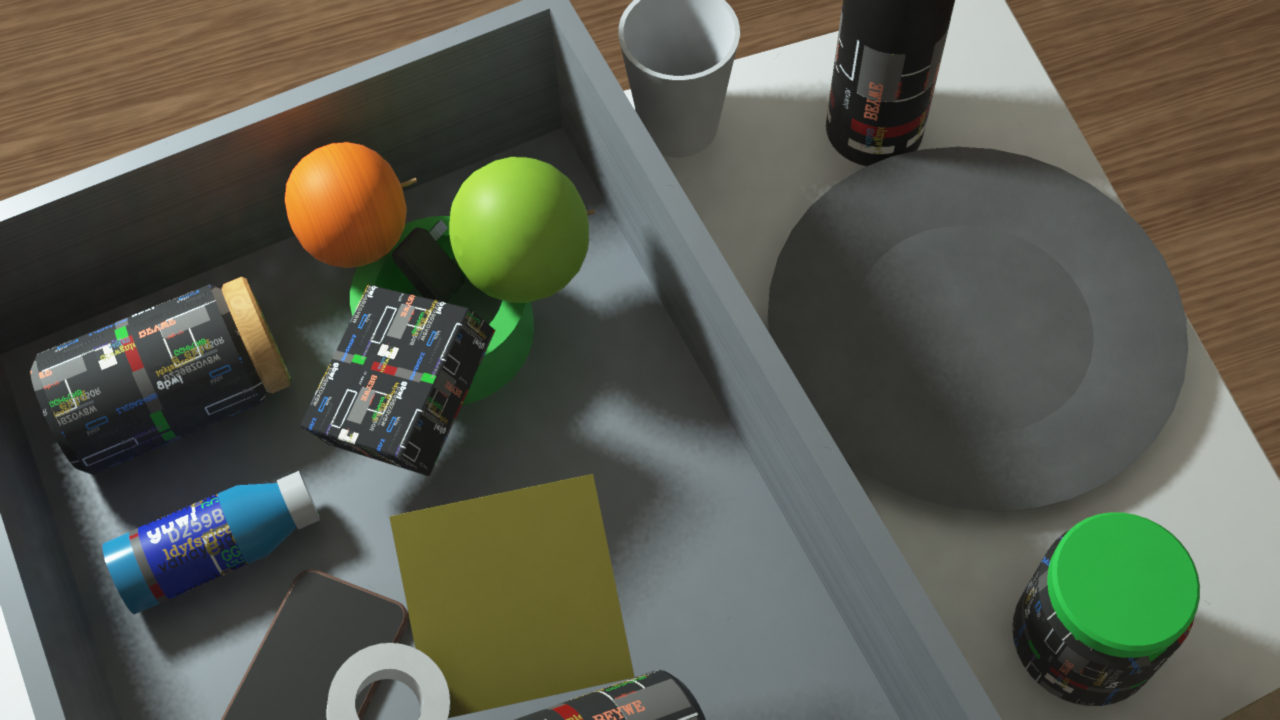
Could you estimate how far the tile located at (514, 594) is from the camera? Estimated at 0.777 m.
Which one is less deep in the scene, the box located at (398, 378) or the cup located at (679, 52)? The box is nearer the lens.
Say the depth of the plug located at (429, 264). 0.908 m.
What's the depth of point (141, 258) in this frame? It's roughly 0.939 m from the lens.
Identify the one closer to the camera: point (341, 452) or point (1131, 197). point (341, 452)
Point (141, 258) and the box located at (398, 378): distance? Approximately 0.208 m.
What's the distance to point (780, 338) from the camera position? It's 0.936 m away.
